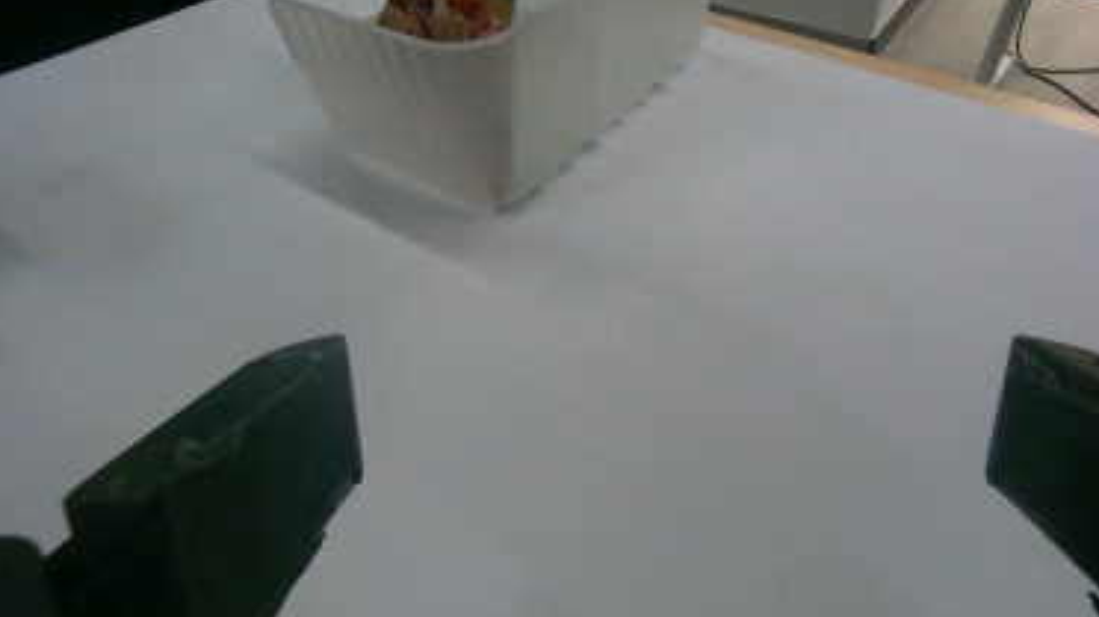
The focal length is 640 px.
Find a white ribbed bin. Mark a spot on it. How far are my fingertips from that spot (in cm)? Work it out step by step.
Where the fingertips would meet: pixel (667, 355), depth ≈ 11.2 cm
White ribbed bin: pixel (509, 90), depth ≈ 26.7 cm
Ahead = object depth - fingertip depth = 26.7 - 11.2 = 15.5 cm
Right of the fingertips ≈ -5.3 cm
Down from the fingertips ≈ -10.2 cm
Total distance = √(ahead² + right² + down²) = √(15.5² + (-5.3)² + (-10.2)²) = 19.3 cm
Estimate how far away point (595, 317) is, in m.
0.274
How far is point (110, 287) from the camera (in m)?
0.296
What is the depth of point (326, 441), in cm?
7.8
